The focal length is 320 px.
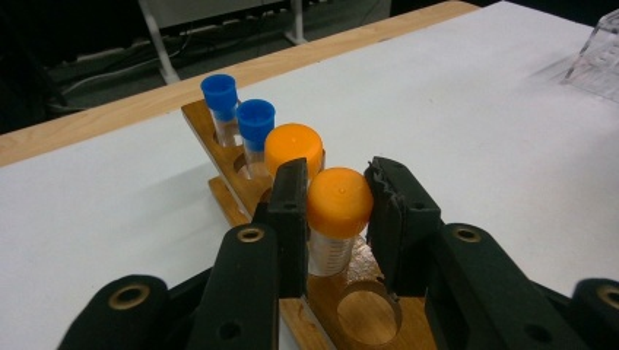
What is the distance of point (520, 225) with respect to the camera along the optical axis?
23.5 centimetres

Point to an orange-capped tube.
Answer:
(336, 219)

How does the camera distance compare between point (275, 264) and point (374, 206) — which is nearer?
point (275, 264)

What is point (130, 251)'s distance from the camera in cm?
22.8

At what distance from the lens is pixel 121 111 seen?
383mm

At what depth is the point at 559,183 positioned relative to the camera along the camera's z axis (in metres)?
0.264

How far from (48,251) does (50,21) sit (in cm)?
195.5

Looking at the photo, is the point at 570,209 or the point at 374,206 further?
the point at 570,209

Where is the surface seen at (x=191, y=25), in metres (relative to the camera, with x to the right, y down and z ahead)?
(-0.717, -0.917, 1.923)

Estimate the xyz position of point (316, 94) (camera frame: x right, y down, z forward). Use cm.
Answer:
(0.8, -9.4, 36.7)

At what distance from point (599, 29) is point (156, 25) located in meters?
1.572

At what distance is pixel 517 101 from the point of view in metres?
0.348

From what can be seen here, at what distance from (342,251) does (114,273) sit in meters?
0.193

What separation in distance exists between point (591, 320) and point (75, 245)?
0.286m

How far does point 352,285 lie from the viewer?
0.111 meters

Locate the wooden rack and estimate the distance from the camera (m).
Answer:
(343, 309), 0.114 m

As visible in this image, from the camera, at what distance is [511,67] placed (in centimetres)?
40.1

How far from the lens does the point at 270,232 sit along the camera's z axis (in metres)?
0.070

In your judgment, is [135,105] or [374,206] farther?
[135,105]
